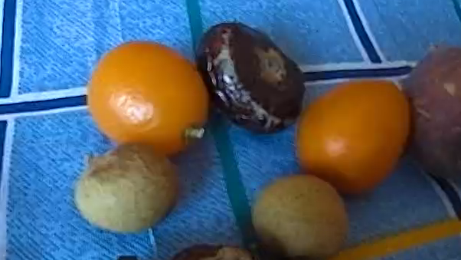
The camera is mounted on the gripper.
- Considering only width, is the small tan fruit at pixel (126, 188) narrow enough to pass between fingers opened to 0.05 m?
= Yes.
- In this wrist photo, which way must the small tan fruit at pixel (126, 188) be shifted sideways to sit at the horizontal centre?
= right
